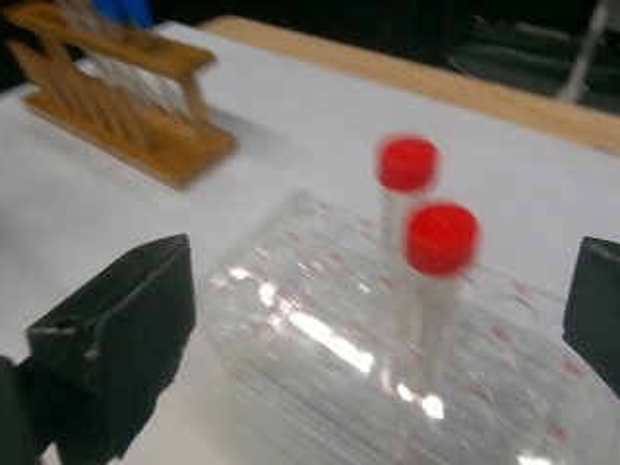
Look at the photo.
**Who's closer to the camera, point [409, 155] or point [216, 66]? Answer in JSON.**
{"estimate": "point [409, 155]"}

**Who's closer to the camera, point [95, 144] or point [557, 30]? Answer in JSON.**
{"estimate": "point [95, 144]"}

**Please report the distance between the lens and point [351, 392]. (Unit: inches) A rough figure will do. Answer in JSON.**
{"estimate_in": 6}

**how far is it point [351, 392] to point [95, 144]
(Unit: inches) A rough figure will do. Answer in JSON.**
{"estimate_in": 13}

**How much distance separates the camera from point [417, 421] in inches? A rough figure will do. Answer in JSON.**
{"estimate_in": 5}

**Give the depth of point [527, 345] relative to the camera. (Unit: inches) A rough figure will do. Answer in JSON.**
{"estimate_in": 6}

